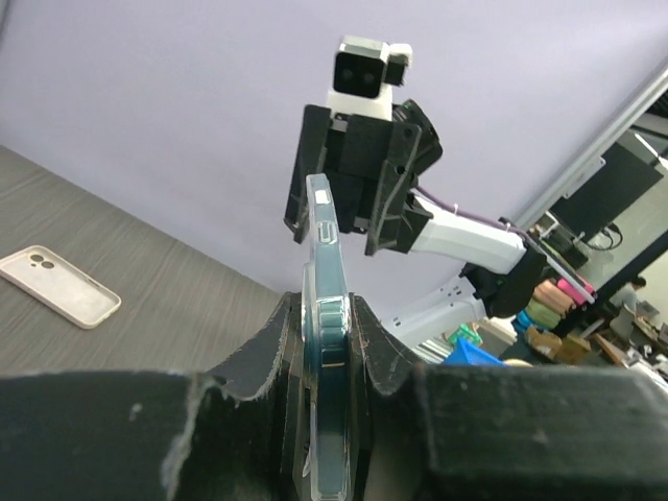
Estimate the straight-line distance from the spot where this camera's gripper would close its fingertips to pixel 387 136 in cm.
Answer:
22.7

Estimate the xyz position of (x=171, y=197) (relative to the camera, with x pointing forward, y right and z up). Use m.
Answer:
(0.823, -0.329, 0.111)

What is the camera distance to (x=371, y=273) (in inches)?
36.74

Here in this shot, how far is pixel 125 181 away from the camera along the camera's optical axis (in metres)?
0.805

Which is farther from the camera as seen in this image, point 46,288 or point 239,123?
point 239,123

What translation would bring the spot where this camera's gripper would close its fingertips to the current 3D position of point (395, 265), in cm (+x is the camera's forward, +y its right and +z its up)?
(77.2, 13.8, -1.0)

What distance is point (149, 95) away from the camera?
0.735 metres

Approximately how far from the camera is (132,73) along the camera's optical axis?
2.358 feet

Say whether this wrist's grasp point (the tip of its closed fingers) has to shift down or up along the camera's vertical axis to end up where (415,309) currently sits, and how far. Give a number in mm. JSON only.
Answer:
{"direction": "down", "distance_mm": 68}

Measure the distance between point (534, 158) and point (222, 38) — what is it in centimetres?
62.7

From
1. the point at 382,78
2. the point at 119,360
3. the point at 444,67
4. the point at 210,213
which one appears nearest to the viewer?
the point at 382,78

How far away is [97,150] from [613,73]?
971 mm

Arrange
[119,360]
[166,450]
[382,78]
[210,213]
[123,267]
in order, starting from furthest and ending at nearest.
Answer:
[210,213] > [123,267] > [119,360] > [382,78] > [166,450]

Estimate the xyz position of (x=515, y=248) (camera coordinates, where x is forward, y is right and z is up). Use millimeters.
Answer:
(544, 240, 5)

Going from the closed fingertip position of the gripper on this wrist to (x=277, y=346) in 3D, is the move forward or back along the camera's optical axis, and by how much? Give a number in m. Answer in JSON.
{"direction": "back", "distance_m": 0.055}

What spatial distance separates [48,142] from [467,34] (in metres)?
0.792

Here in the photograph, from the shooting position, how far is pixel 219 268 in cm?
83.2

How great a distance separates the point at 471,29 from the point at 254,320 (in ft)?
2.121

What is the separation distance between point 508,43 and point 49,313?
83.2 centimetres

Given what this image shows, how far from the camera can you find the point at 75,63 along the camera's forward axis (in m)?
0.709

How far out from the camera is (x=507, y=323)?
60.58 inches

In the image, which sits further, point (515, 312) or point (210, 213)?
point (210, 213)

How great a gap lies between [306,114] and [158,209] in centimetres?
60.7

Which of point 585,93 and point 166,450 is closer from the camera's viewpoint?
point 166,450

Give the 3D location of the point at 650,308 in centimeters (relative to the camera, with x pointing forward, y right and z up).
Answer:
(486.8, 379.7, -66.8)

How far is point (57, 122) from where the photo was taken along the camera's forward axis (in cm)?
75.3

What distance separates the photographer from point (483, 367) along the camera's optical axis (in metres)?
0.035
